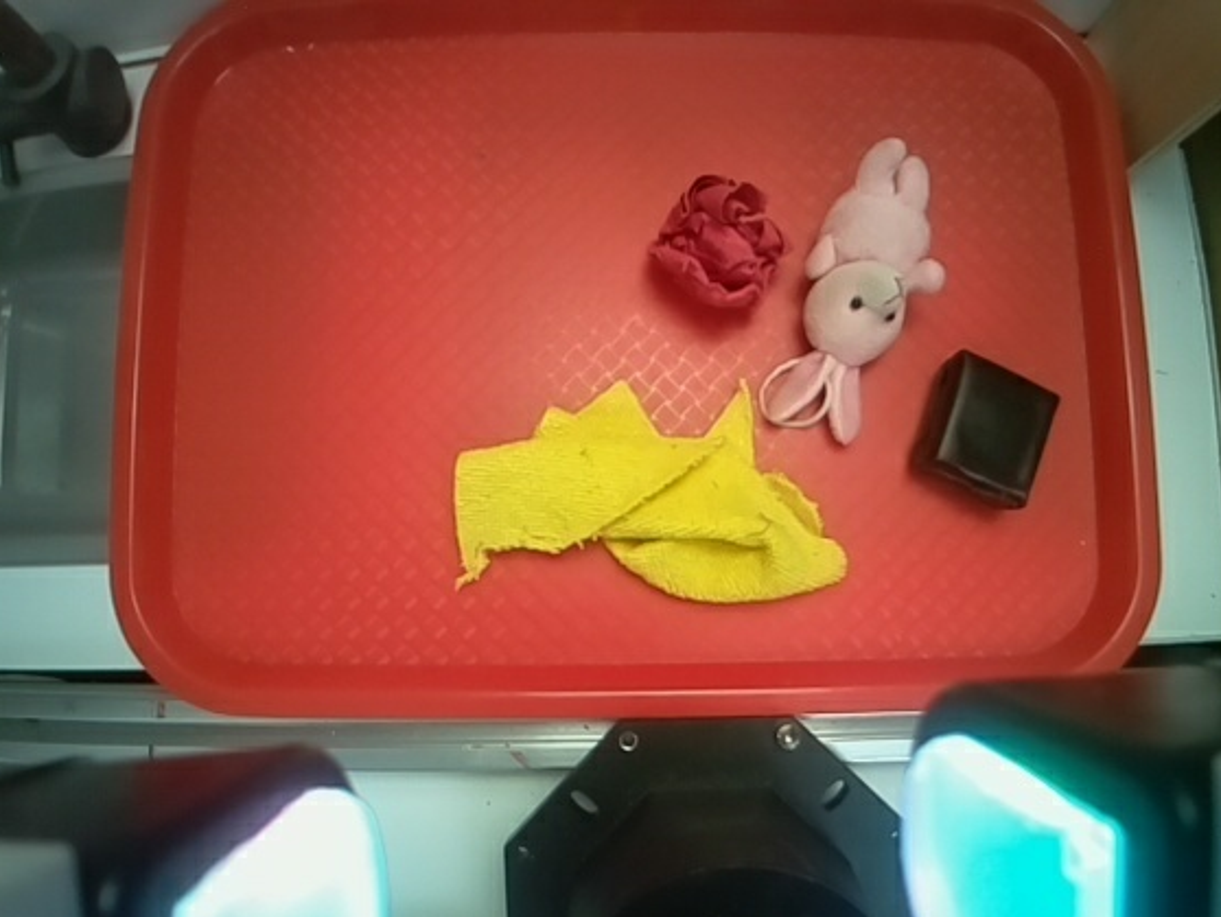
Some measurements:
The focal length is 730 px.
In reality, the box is 0.04 meters wide.
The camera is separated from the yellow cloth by 0.27 meters.
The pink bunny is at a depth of 0.25 meters.
